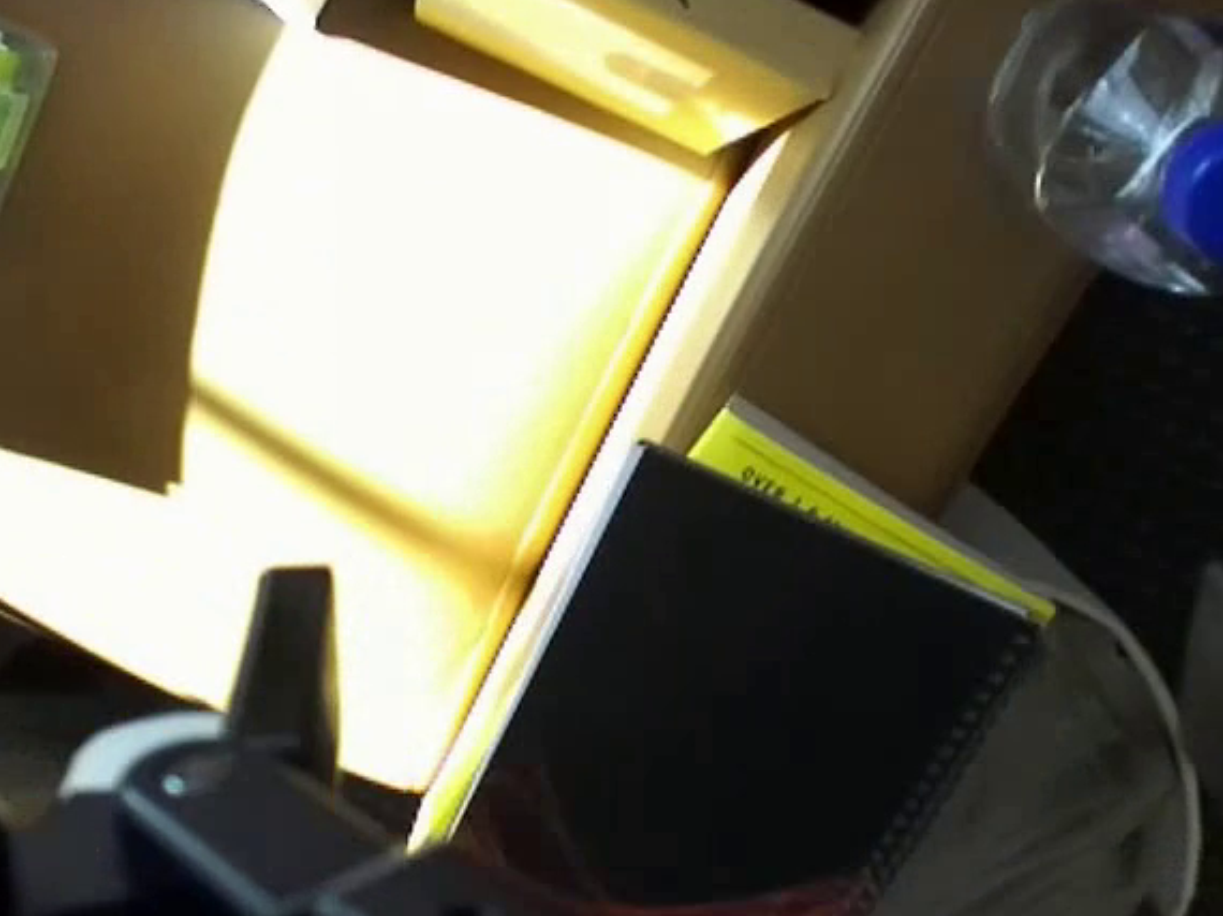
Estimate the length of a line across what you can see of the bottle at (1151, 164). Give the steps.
Real span ≈ 6.4 cm
Edge pixels: (1115, 275), (1201, 17)
Span in pixels = √((1201 - 1115)² + (275 - 17)²) = 272 px
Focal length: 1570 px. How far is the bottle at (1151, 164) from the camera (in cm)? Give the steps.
Depth = focal length × real span / span in pixels = 1570 × 6.4 / 272 = 36.9 cm
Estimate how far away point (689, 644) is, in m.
0.554
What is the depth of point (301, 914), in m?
0.093
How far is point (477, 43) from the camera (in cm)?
76.4
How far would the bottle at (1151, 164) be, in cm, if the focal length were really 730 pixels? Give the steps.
Depth = focal length × real span / span in pixels = 730 × 6.4 / 272 = 17.2 cm
